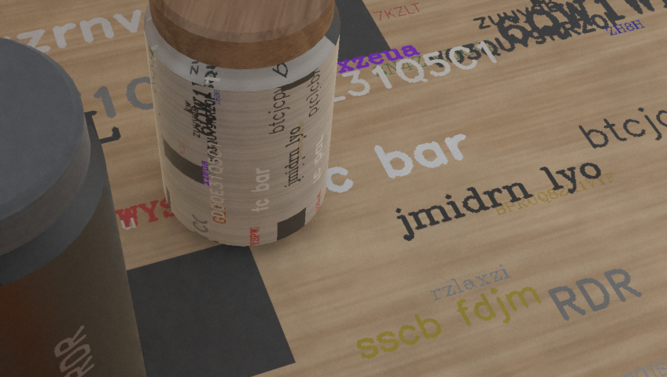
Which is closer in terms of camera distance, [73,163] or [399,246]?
[73,163]

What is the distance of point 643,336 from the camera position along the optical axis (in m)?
0.359

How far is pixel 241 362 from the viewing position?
343 millimetres

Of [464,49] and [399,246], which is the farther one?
[464,49]

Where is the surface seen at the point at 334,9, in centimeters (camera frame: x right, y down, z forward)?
(0.0, -5.9, 32.3)

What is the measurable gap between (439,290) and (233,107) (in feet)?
0.367

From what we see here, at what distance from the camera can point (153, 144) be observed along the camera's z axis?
15.79 inches

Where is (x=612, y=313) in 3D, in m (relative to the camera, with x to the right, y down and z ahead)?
(0.103, 0.046, 0.365)

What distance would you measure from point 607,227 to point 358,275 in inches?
4.04

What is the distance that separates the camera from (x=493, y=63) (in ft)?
1.450

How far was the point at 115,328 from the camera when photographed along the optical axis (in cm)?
26.3

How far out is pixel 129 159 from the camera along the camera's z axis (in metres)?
0.396

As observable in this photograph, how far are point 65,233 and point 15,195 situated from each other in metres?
0.020

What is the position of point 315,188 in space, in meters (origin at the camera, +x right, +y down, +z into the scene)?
(-0.007, 0.000, 0.363)

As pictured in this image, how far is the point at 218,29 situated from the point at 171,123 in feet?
0.164

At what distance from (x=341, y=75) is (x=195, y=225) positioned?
0.108 metres

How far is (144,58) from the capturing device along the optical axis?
1.413 feet

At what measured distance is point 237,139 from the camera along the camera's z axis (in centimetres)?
31.8

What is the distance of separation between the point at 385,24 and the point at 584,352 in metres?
0.179

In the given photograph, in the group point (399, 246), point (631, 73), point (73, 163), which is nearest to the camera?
point (73, 163)

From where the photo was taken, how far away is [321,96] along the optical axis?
0.323 metres

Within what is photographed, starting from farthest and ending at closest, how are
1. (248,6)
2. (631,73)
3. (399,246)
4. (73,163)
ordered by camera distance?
1. (631,73)
2. (399,246)
3. (248,6)
4. (73,163)

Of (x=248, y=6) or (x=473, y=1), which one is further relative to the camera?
(x=473, y=1)
